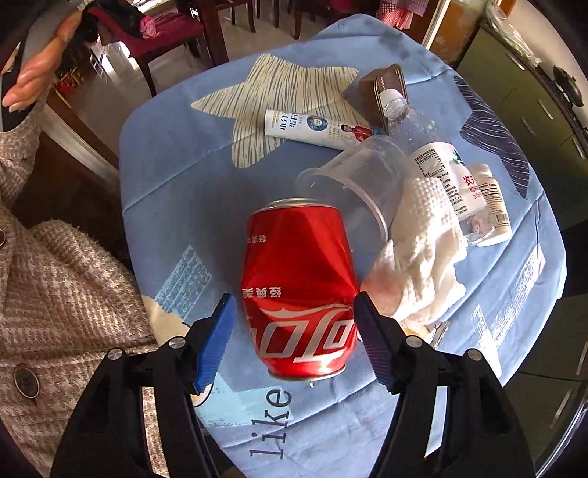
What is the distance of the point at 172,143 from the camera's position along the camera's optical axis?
0.22 m

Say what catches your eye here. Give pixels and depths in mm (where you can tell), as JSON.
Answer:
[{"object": "white cloth", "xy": [422, 250], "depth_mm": 125}, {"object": "clear plastic cup", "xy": [356, 183]}, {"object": "white pill bottle", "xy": [493, 205]}, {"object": "dented red cola can", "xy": [297, 287], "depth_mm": 133}, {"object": "brown box", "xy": [382, 88], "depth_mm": 180}, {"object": "tweed coat", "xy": [66, 294]}]

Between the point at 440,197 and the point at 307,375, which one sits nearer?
the point at 307,375

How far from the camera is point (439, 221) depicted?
0.438 ft

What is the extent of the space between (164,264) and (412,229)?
0.21 metres

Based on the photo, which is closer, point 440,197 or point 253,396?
point 440,197

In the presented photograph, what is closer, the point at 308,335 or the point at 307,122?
the point at 308,335

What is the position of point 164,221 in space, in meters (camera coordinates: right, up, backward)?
(-0.125, 0.020, -0.198)

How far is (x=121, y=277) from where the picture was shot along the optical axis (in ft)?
0.79

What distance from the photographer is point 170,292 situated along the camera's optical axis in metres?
0.18

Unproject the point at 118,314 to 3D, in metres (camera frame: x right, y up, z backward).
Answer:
(-0.223, -0.093, -0.218)

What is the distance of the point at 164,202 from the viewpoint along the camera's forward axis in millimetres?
203

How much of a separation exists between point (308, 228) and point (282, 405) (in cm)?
15.2

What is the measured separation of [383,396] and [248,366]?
124 mm

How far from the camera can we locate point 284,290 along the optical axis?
0.441 feet

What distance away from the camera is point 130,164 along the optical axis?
0.22 m

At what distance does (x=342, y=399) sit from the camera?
15.9 cm
